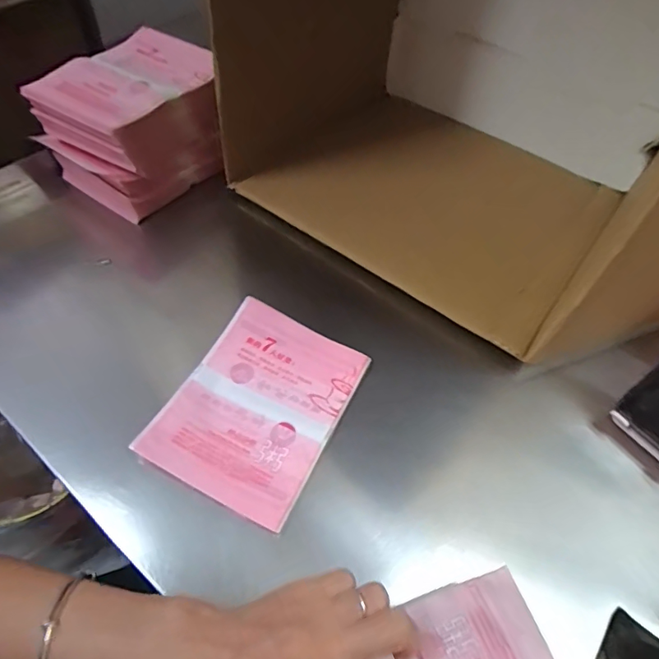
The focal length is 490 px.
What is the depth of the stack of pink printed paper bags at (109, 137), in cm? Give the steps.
Edges: (38, 142), (208, 49)
True size: about 21.1 cm
Size in the image = sqrt((208 - 38)^2 + (142 - 49)^2) = 194 px
Depth = focal length * true size / size in the image = 490 * 21.1 / 194 = 53.3 cm
